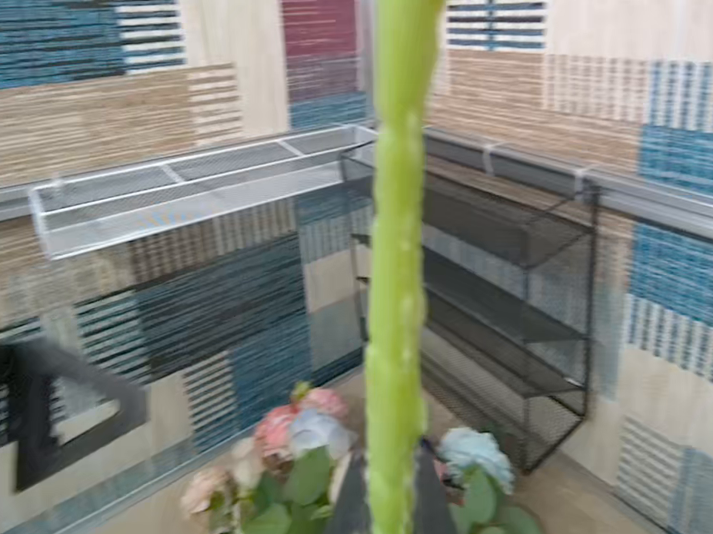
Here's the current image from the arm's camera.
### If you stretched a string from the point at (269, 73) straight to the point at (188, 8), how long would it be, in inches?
5.3 inches

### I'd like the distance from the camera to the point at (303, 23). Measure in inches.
28.7 inches

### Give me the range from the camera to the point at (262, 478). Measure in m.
0.662 metres

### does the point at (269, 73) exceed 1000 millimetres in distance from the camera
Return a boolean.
False

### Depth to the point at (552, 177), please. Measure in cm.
56.9 centimetres

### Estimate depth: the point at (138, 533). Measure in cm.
70.3 centimetres

